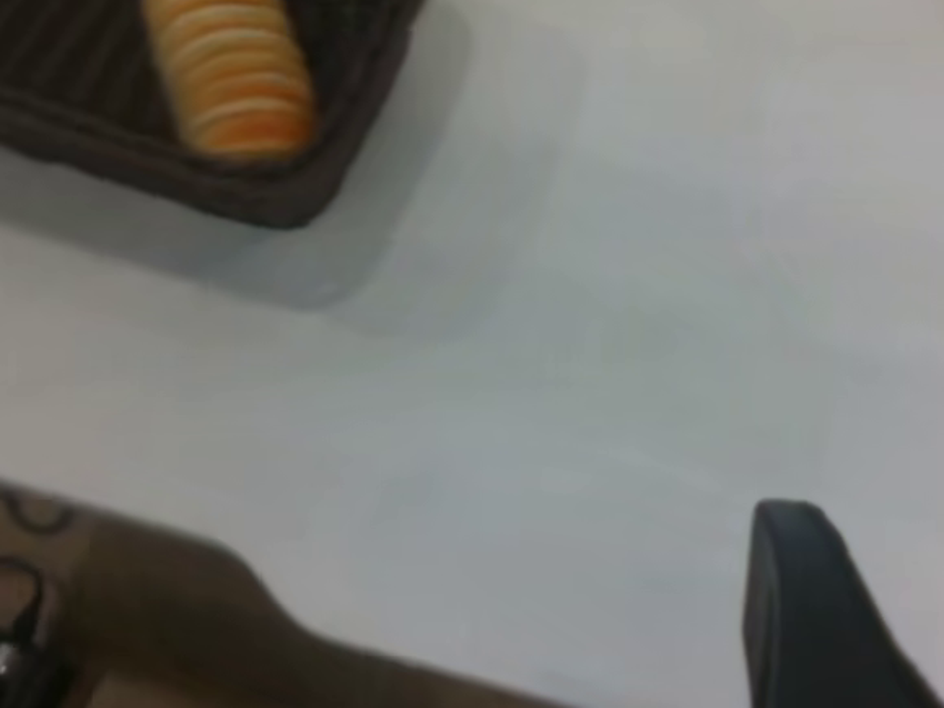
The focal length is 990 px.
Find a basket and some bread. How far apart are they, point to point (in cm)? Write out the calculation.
Basket: at (262, 196), depth ≈ 38.1 cm
Bread: at (228, 74), depth ≈ 43.2 cm
Difference in the image plane ≈ 6.5 cm
Depth difference = 43.2 - 38.1 = 5.1 cm
Straight-line distance = sqrt(difference in the image plane^2 + depth difference^2) = sqrt(6.5^2 + 5.1^2) = 8.3 cm
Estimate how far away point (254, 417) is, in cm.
43.5
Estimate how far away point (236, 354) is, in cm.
44.8
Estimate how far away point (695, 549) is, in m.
0.42
